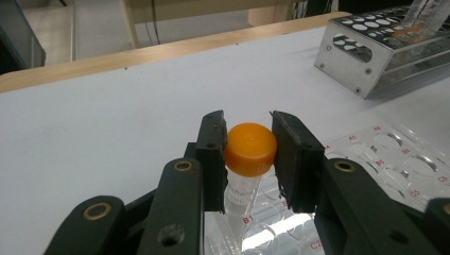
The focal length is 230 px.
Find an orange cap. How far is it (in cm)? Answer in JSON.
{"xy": [251, 148], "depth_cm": 9.2}
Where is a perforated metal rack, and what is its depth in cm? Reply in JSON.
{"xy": [374, 54], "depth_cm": 28.3}
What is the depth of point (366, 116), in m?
0.289
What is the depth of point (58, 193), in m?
0.203
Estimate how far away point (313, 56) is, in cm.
39.9
